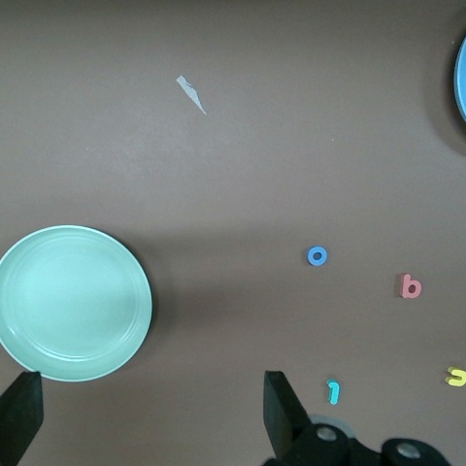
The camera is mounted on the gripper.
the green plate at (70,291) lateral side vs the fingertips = left
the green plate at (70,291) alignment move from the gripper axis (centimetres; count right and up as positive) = (-12.7, -3.5)
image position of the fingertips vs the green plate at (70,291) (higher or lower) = lower
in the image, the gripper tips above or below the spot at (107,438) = above
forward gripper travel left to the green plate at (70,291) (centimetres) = 31.2
